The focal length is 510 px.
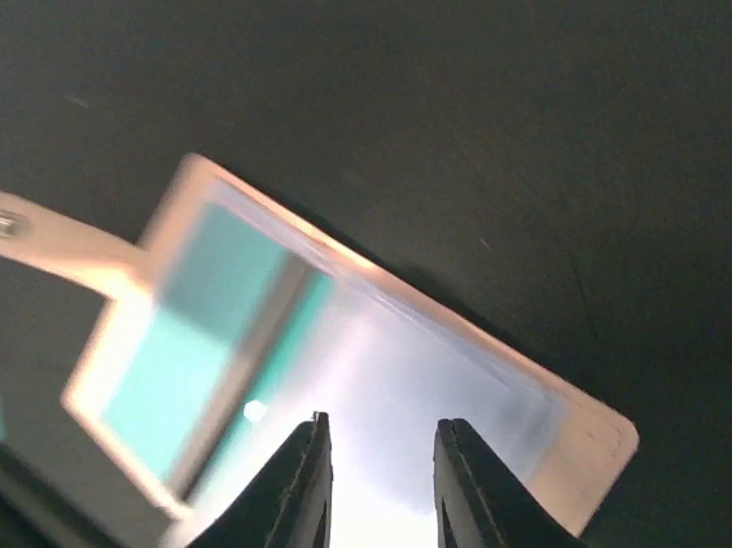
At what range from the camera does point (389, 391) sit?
14.2 centimetres

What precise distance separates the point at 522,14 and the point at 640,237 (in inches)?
2.90

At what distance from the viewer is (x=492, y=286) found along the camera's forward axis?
142 millimetres

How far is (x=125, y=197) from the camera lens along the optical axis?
0.194 m

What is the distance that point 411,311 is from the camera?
0.145 m

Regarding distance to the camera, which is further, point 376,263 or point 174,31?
point 174,31

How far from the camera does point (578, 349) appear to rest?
13.2 centimetres

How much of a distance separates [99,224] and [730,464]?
0.216 metres

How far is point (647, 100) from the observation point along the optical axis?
0.133 meters

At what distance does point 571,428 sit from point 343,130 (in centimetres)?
11.0

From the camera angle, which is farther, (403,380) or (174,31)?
(174,31)

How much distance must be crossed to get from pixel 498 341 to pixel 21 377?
7.42 inches

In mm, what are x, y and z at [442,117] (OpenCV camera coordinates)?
(23, -47, 153)

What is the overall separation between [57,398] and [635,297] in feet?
0.669

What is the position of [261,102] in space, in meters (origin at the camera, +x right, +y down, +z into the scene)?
(-0.037, -0.060, 0.177)

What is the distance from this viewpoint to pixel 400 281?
149 mm

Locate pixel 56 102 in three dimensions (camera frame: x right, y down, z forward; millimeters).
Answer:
(-133, -73, 215)

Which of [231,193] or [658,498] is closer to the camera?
[658,498]

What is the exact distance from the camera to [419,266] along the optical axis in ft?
0.491

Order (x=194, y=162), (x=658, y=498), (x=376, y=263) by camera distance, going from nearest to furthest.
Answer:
(x=658, y=498)
(x=376, y=263)
(x=194, y=162)

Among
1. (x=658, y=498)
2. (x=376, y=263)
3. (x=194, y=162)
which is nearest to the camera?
(x=658, y=498)

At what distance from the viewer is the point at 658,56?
0.437 ft

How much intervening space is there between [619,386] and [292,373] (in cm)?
9.0
